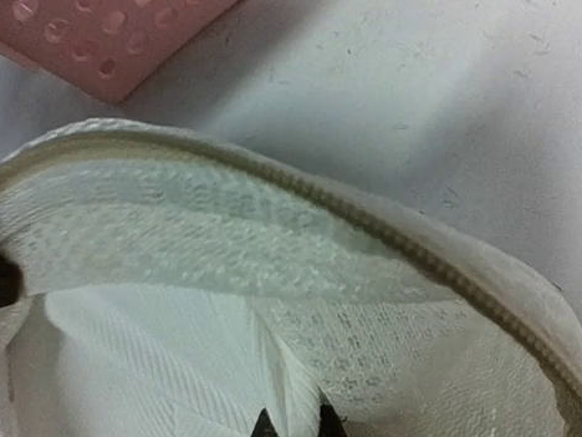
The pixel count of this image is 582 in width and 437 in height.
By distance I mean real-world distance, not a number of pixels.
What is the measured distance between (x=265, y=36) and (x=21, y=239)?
4.66 inches

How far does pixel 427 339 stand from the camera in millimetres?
96

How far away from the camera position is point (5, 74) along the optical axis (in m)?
0.205

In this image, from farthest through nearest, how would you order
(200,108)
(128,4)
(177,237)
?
1. (200,108)
2. (128,4)
3. (177,237)

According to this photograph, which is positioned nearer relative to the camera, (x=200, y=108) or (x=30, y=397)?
(x=30, y=397)

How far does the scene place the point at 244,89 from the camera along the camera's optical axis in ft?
0.509

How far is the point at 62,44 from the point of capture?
0.407 feet

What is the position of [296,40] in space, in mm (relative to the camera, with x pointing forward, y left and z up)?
(153, -2, 68)

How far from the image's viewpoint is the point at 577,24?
124 millimetres

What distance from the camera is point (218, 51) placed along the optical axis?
0.162 meters

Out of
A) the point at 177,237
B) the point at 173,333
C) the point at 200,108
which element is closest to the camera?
the point at 177,237

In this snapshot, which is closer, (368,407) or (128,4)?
(368,407)

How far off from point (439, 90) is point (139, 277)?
4.35 inches

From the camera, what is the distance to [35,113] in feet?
0.616

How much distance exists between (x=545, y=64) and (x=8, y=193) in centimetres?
16.3

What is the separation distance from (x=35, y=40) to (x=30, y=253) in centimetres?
7.7

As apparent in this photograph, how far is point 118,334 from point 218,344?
0.097 ft

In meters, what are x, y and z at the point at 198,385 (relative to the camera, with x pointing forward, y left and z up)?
(0.103, 0.024, -0.043)

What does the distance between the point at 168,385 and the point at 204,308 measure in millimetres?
26

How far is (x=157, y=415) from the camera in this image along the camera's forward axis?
10.7 centimetres

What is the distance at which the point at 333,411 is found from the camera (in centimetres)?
8.8

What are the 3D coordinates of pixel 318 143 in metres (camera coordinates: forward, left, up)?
(0.143, -0.009, 0.025)

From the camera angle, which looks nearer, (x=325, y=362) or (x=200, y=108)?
(x=325, y=362)
